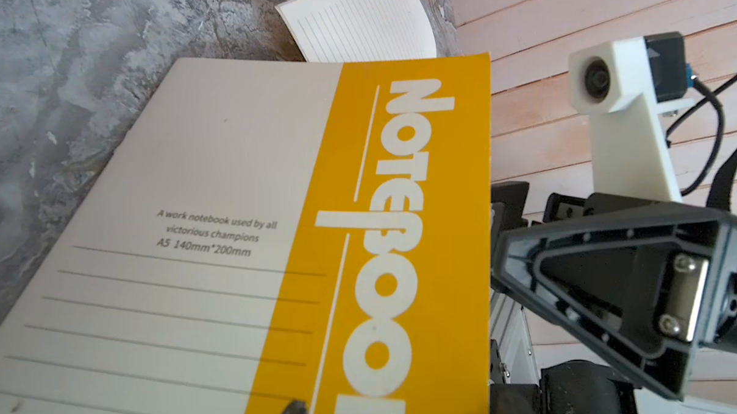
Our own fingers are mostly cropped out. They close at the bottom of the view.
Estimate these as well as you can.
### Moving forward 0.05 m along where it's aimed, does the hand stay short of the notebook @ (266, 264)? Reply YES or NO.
NO

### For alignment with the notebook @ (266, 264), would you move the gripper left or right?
Left, that's it.

